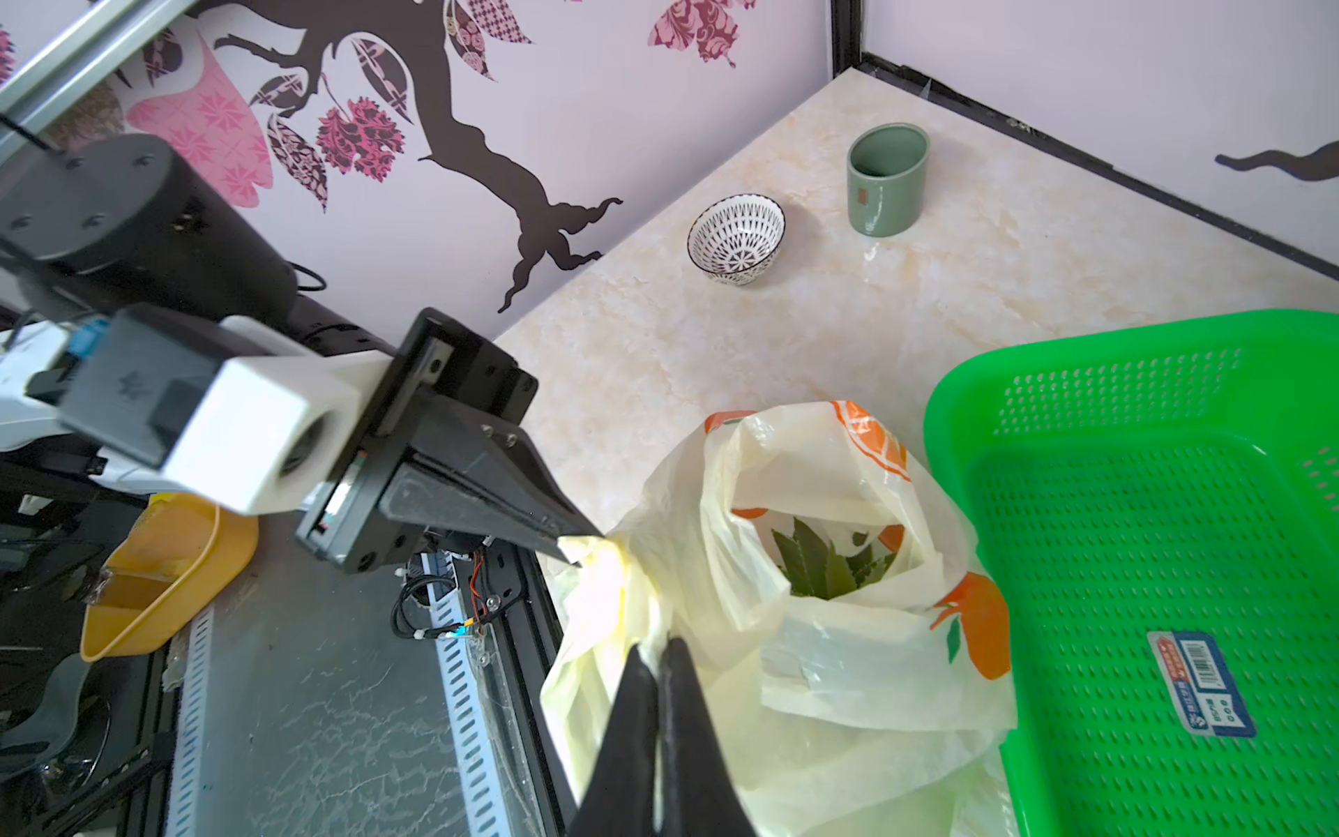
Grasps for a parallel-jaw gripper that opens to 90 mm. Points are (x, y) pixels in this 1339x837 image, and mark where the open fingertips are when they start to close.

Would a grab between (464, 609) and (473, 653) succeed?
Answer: Yes

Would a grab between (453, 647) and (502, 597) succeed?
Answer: No

